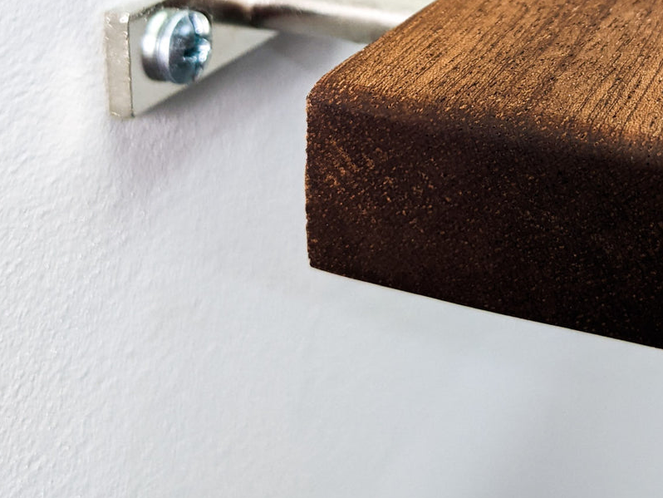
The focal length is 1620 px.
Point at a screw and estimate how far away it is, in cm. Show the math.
Location: (176, 46)
Endpoints: (160, 81), (192, 11)
Apparent size = √((192 - 160)² + (81 - 11)²) = 77 px
Physical size ≈ 1.6 cm
Depth = focal length · physical size / apparent size = 1620 · 1.6 / 77 = 33.7 cm
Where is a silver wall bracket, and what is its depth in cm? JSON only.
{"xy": [248, 11], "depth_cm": 35.5}
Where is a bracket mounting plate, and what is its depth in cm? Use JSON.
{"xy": [227, 32], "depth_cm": 35.7}
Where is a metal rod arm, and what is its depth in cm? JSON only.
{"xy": [307, 3], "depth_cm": 34.8}
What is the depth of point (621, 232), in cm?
23.2
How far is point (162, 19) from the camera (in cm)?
33.5
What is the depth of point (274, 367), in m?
0.411
